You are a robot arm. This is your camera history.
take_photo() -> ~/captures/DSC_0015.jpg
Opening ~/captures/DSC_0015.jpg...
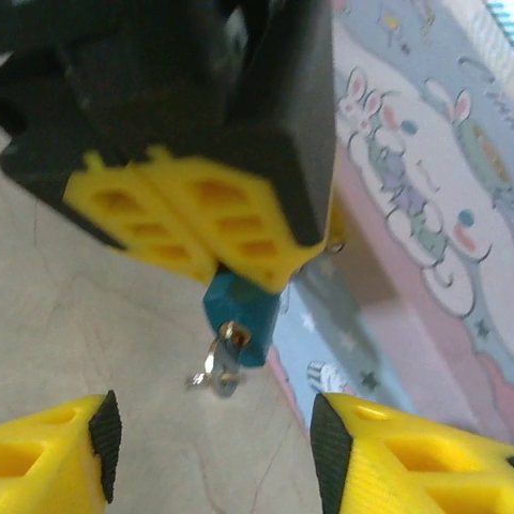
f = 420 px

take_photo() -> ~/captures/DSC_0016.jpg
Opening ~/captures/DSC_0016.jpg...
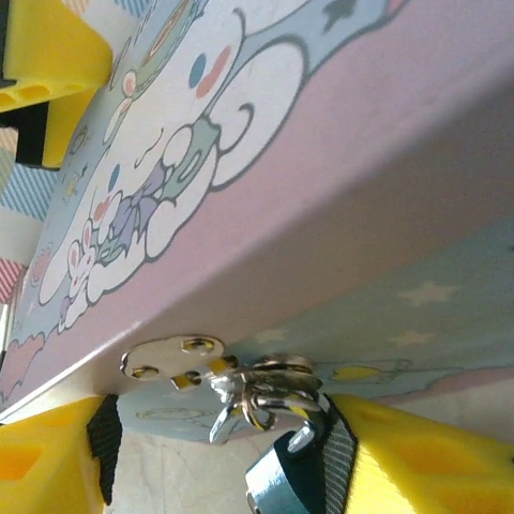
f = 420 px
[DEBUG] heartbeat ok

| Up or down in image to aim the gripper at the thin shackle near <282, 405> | Up |
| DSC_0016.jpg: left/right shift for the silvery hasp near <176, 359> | Left: 0.007 m |
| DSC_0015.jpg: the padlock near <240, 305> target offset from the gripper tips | Right: 0.006 m, up: 0.018 m, forward: 0.017 m |
